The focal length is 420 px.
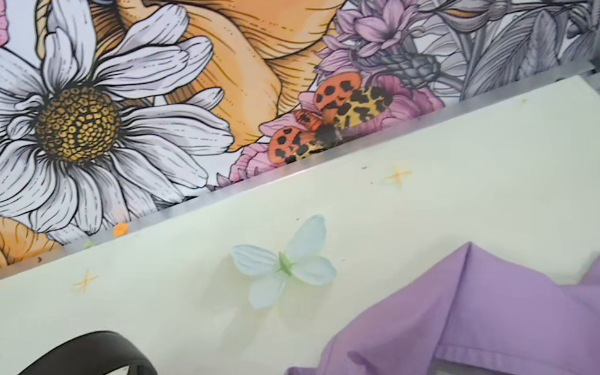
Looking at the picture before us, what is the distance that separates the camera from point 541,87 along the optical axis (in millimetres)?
508

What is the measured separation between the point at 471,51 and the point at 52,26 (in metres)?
0.424

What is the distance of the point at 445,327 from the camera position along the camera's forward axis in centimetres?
29.7

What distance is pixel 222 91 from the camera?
0.459 m

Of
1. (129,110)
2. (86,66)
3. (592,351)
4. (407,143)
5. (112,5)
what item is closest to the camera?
(592,351)

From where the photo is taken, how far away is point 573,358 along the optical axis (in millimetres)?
267

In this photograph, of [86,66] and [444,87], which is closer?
[86,66]

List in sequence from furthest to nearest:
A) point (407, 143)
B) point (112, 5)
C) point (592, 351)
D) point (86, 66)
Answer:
point (407, 143), point (86, 66), point (112, 5), point (592, 351)

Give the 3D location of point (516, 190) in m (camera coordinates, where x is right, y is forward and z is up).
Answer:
(0.197, 0.405, -0.007)

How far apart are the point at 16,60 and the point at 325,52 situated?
303mm

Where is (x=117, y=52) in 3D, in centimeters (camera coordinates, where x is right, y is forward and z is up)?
(-17.9, 40.9, 11.9)

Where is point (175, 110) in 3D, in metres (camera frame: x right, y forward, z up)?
(-0.140, 0.461, 0.076)

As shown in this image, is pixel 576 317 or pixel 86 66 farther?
pixel 86 66

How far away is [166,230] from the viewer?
49.2cm

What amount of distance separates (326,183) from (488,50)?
21.9cm

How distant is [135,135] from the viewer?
0.469 metres

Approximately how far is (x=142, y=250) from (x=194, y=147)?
0.131 m

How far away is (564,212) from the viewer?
37.9 cm

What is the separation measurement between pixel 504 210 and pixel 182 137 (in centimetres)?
34.2

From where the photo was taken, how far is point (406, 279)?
37.0cm

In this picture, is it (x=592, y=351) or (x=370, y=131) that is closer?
(x=592, y=351)

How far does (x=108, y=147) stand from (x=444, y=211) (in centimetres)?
37.0

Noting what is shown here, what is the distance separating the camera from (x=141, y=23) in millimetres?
398
